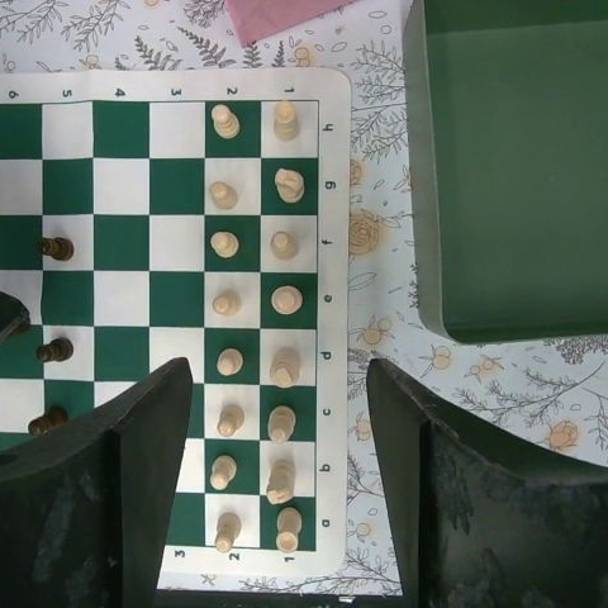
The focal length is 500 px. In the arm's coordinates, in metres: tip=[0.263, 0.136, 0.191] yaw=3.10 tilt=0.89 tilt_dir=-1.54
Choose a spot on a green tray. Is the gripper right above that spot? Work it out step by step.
Green tray: pixel (545, 101)
Going straight down, the gripper lands at: (303, 343)
Offset right in the image ≈ 0.156 m
Offset up in the image ≈ 0.154 m
Image right, in the arm's axes = (cos(yaw), sin(yaw)) = (cos(3.10), sin(3.10)) = (-0.999, 0.042)
Image up, in the arm's axes = (-sin(yaw), cos(yaw)) = (-0.042, -0.999)
Move = offset right * image right + offset up * image up = 0.156 * (-0.999, 0.042) + 0.154 * (-0.042, -0.999) = (-0.162, -0.147) m
New position = tip + move = (0.263, 0.136) + (-0.162, -0.147) = (0.101, -0.011) m
Length of the move = sqrt((-0.162)^2 + (-0.147)^2) = 0.219 m
Lined up (within 0.02 m)? 0.219 >= 0.02, so no
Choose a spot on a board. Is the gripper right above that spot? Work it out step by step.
Board: pixel (103, 161)
Going straight down, the gripper lands at: (303, 343)
Offset right in the image ≈ -0.131 m
Offset up in the image ≈ 0.122 m
Image right, in the arm's axes = (cos(yaw), sin(yaw)) = (cos(3.10), sin(3.10)) = (-0.999, 0.042)
Image up, in the arm's axes = (-sin(yaw), cos(yaw)) = (-0.042, -0.999)
Move = offset right * image right + offset up * image up = -0.131 * (-0.999, 0.042) + 0.122 * (-0.042, -0.999) = (0.126, -0.127) m
New position = tip + move = (0.263, 0.136) + (0.126, -0.127) = (0.389, 0.009) m
Length of the move = sqrt(0.126^2 + (-0.127)^2) = 0.179 m
Lined up (within 0.02 m)? 0.179 >= 0.02, so no
